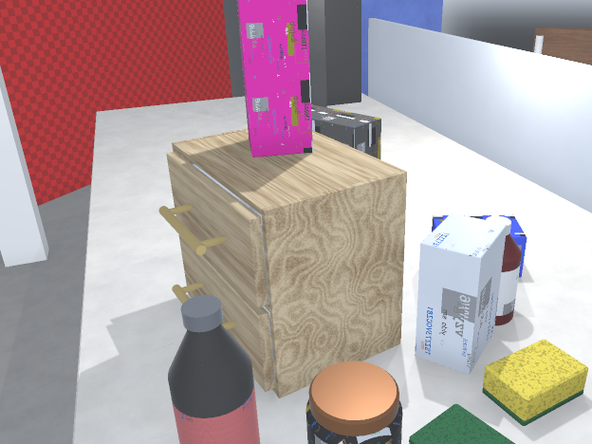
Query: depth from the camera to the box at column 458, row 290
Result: 59.1 centimetres
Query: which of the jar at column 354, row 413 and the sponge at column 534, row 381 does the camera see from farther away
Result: the sponge
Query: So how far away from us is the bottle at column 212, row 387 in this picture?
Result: 42.5 centimetres
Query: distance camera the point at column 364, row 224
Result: 58.4 centimetres
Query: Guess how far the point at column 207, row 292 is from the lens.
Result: 71.1 centimetres
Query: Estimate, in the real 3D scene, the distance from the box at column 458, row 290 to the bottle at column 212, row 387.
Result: 29.1 centimetres
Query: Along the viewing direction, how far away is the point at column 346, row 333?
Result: 62.9 centimetres
